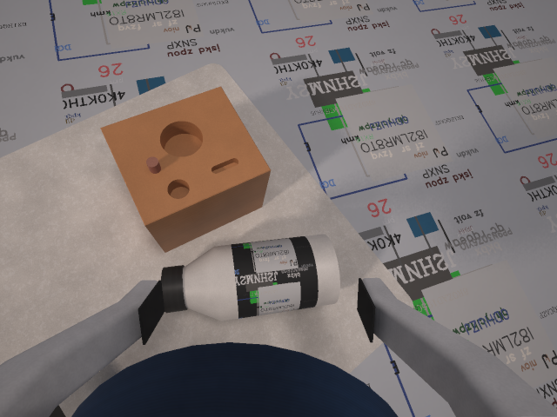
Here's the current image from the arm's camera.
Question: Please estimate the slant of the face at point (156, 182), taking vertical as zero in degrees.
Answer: 90 deg

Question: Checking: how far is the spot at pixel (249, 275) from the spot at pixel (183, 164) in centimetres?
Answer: 8cm

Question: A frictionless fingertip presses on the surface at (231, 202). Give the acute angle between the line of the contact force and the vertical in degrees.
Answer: 90 deg

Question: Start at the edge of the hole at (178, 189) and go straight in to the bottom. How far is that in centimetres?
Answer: 1cm

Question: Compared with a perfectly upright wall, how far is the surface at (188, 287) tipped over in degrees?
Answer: 60 deg

